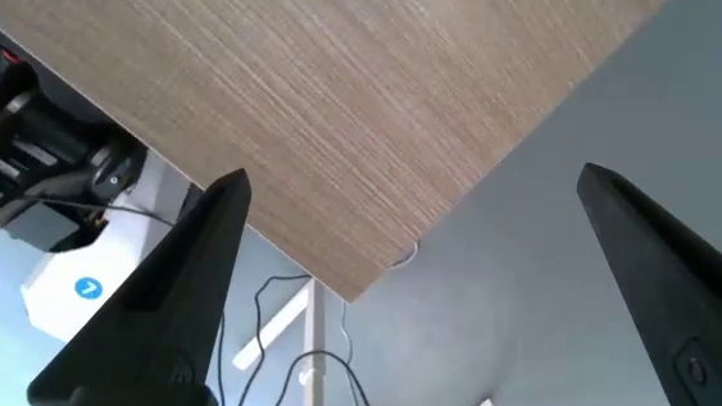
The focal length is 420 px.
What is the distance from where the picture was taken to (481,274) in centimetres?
107.0

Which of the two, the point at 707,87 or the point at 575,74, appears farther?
the point at 707,87

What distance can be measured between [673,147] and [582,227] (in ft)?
0.959

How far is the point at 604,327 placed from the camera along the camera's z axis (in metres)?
1.149

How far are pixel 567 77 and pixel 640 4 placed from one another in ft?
0.196

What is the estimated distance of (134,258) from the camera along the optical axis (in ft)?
2.670

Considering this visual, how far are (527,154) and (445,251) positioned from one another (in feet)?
1.014

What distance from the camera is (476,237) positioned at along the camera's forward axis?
1.039 m

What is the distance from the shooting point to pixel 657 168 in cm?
101.5

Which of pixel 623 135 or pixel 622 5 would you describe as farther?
pixel 623 135

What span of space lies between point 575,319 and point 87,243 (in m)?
1.178

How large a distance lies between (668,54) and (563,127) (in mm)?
292

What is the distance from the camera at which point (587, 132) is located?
0.980 meters

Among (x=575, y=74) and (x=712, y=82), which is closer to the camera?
(x=575, y=74)

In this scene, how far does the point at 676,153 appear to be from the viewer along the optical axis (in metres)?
1.008

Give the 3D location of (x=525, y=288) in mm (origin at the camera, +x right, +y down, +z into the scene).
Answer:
(436, 228, 1091)

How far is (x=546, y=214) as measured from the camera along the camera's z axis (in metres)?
1.037

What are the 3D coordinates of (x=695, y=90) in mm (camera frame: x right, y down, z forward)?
(807, -272, 966)

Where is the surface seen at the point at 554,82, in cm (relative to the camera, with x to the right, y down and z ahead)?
(11.9, -7.4, 25.1)

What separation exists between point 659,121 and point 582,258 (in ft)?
1.265

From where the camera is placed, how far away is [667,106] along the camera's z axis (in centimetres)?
97.3
